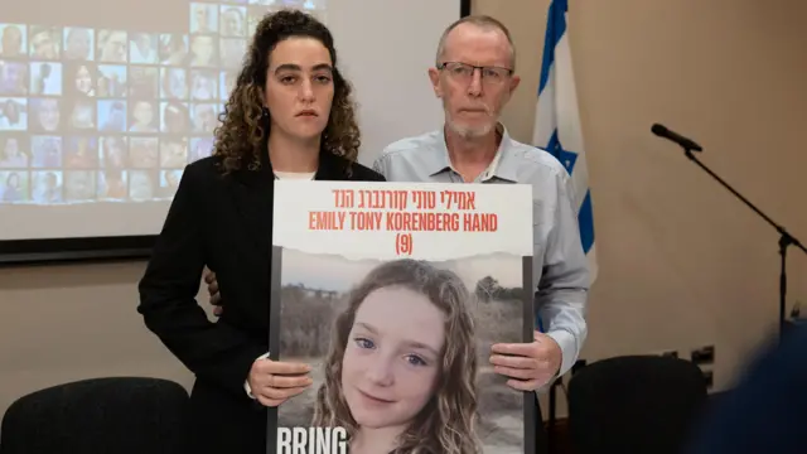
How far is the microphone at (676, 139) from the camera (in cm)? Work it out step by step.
Edge pixels: (651, 126), (701, 151)
Actual size parallel to the image plane ~ 23.1 cm
Size in the image = sqrt((701 - 651)**2 + (151 - 126)**2) = 56 px
Focal length ~ 810 px
Depth = focal length * actual size / size in the image = 810 * 23.1 / 56 = 334.1 cm
